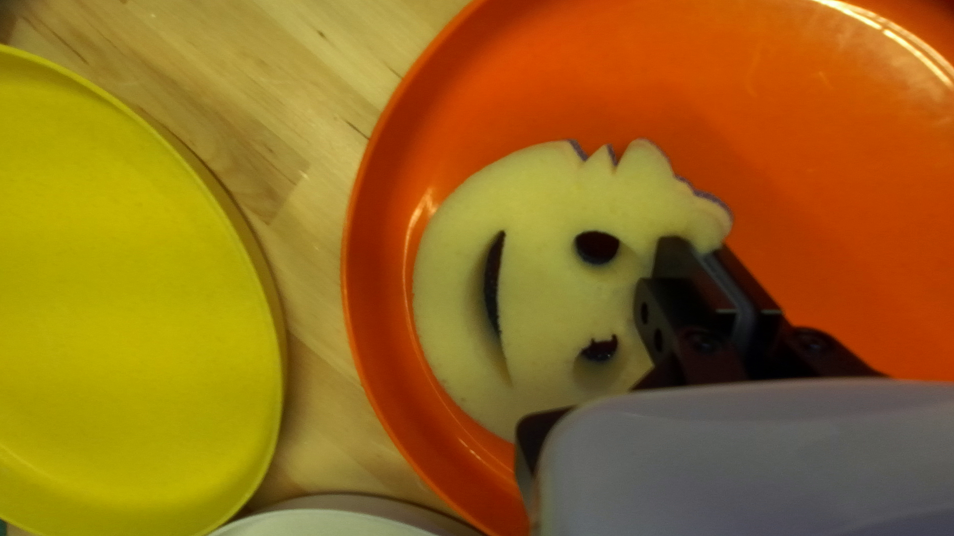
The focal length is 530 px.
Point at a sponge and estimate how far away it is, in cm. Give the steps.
Location: (542, 257)
Edge pixels: (449, 394), (662, 154)
Apparent span = √((662 − 449)² + (394 − 154)²) = 321 px
True span ≈ 10.5 cm
Distance from the camera = focal length × true span ÷ apparent span = 530 × 10.5 ÷ 321 = 17.3 cm
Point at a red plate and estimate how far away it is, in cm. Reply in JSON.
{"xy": [795, 168], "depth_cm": 17.7}
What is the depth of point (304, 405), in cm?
25.4
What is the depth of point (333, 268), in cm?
22.8
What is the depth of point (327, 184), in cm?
21.6
